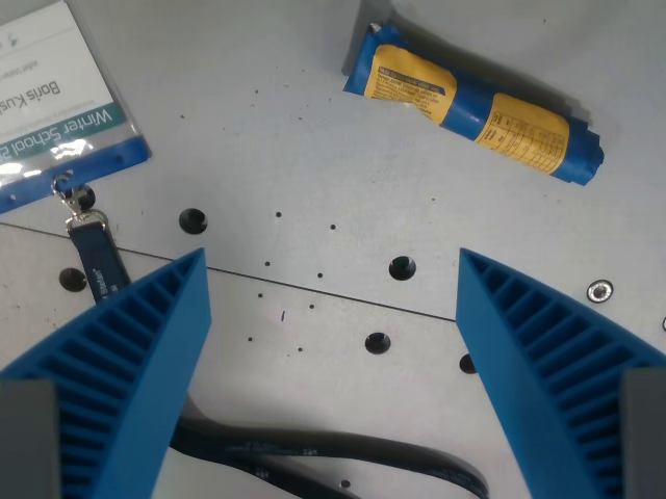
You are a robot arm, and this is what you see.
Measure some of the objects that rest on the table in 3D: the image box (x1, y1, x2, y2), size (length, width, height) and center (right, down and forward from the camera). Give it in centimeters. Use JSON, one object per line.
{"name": "blue cylindrical roll", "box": [344, 26, 604, 185], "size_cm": [14.8, 3.6, 3.4], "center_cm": [8.3, -8.2, 36.2]}

